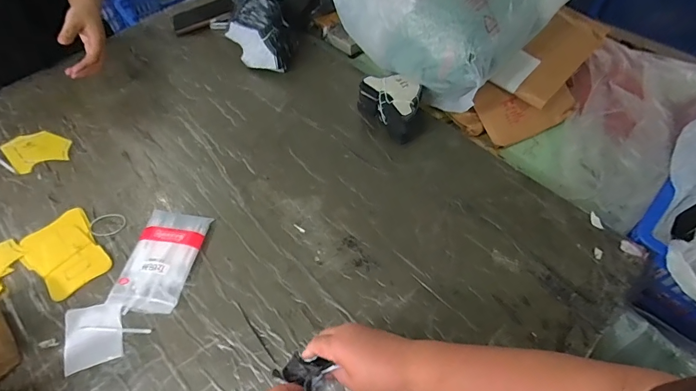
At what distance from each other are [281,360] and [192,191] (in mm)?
357

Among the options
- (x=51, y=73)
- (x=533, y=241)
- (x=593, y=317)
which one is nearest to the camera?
(x=593, y=317)

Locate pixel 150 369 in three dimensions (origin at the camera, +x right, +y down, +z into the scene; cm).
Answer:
(-29.3, 25.8, 56.5)

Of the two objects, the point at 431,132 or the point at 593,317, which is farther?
the point at 431,132

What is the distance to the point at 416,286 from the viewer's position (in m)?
0.62

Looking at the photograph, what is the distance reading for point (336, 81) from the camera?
85.8 cm

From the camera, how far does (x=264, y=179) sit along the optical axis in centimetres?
74.0

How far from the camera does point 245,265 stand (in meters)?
0.65

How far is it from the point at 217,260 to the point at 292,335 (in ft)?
0.61

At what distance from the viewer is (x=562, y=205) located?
67.9 cm

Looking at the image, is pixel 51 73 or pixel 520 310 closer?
pixel 520 310

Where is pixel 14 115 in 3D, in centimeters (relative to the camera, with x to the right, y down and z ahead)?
(-71.6, -17.2, 81.9)

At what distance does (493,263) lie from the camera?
24.94 inches

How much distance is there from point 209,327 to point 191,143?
1.251ft

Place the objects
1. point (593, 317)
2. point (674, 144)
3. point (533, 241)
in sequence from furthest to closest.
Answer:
point (674, 144) > point (533, 241) > point (593, 317)

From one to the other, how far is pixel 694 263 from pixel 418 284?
0.43 m

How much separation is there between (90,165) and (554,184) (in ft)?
3.08

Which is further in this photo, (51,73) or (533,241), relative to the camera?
(51,73)

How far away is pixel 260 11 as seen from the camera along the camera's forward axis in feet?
2.71

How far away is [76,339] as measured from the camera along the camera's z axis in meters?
0.59

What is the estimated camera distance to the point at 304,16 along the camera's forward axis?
940 mm

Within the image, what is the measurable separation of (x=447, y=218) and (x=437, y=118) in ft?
0.80

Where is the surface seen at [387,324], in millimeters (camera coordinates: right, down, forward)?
(61, 200, 590)
